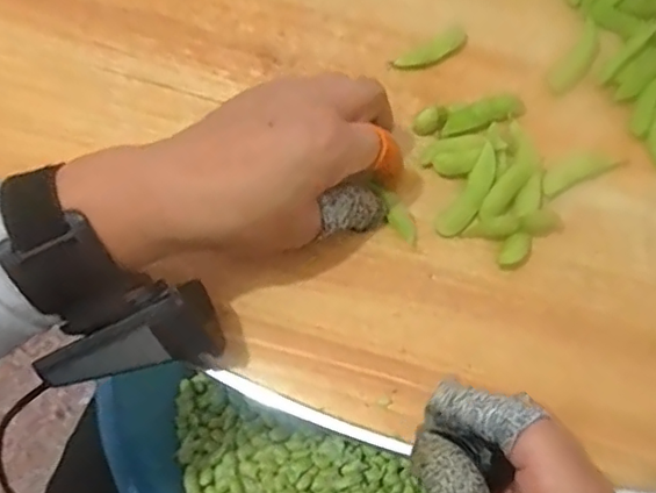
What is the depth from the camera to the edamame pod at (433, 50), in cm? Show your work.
Edge pixels: (395, 67), (464, 29)
True size parallel to the image plane ≈ 4.5 cm
Apparent size = √((464 - 395)² + (67 - 29)²) = 79 px
Focal length ≈ 650 px
Distance from the camera = focal length × true size / apparent size = 650 × 4.5 / 79 = 37.0 cm
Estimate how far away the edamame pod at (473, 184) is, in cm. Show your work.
Edge pixels: (494, 150), (442, 235)
True size parallel to the image plane ≈ 5.3 cm
Apparent size = √((494 - 442)² + (235 - 150)²) = 100 px
Distance from the camera = focal length × true size / apparent size = 650 × 5.3 / 100 = 34.5 cm
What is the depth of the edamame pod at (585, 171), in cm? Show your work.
Edge pixels: (546, 197), (620, 161)
True size parallel to the image plane ≈ 4.5 cm
Apparent size = √((620 - 546)² + (197 - 161)²) = 82 px
Distance from the camera = focal length × true size / apparent size = 650 × 4.5 / 82 = 35.7 cm
